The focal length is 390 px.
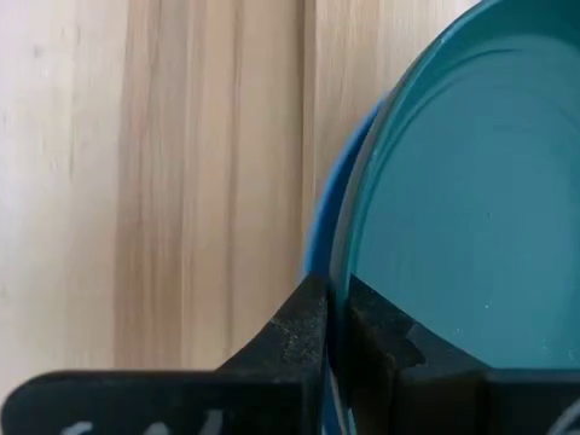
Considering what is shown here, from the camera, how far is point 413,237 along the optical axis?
131 millimetres

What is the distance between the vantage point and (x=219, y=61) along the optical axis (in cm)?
18.8

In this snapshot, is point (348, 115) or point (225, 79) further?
point (225, 79)

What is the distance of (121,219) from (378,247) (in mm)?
111

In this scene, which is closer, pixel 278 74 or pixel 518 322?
pixel 518 322

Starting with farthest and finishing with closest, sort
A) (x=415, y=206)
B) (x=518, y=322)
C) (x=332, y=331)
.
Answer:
(x=518, y=322), (x=415, y=206), (x=332, y=331)

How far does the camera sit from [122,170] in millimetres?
170

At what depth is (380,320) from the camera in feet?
0.245

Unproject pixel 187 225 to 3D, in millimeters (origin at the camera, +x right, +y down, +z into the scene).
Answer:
(-47, 4, 180)

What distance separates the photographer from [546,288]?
16.2 cm

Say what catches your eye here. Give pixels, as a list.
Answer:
- blue plate (318, 236)

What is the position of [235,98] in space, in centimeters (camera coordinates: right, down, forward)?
(-2.6, -5.8, 19.0)

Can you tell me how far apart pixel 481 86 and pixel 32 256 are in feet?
0.598

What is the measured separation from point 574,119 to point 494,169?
0.155 ft

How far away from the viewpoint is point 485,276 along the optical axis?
0.482ft

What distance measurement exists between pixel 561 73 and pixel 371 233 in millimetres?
103

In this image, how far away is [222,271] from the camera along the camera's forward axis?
0.611ft

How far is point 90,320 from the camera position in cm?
16.5
